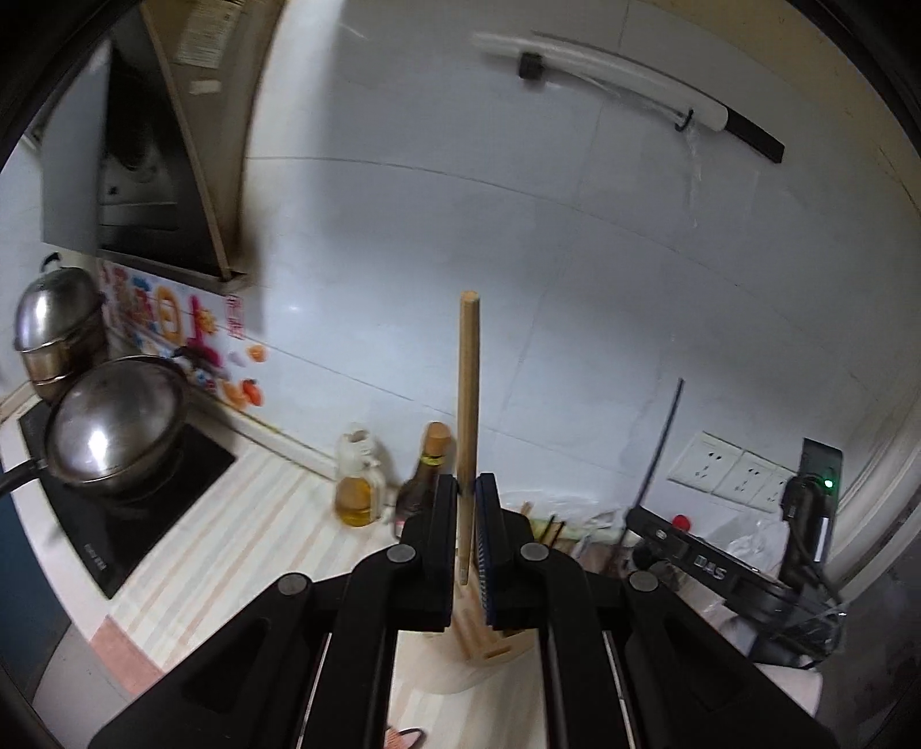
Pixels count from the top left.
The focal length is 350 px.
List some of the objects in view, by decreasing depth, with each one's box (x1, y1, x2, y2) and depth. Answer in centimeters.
clear plastic bag: [501, 490, 624, 531]; 45.7 cm
white wall socket: [668, 432, 743, 493]; 40.2 cm
white wall socket: [713, 452, 777, 505]; 38.9 cm

